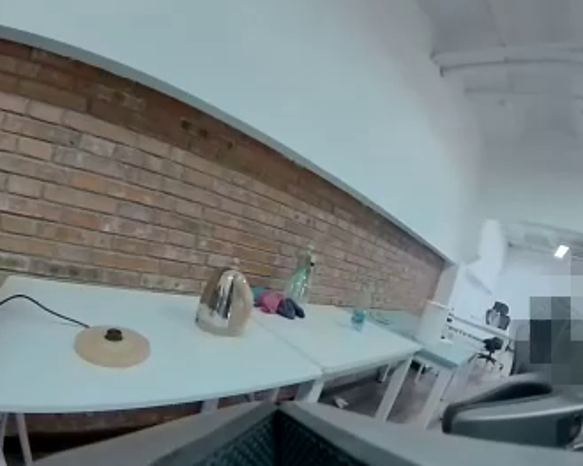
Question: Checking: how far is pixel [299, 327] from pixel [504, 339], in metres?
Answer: about 4.66 m

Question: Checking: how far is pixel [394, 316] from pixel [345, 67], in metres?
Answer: about 1.68 m

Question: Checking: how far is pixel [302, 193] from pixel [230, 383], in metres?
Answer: about 1.04 m

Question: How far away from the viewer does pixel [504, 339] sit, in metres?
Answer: about 3.63 m

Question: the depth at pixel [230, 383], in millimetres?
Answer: about 492 mm

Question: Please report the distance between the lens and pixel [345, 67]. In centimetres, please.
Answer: about 127 cm

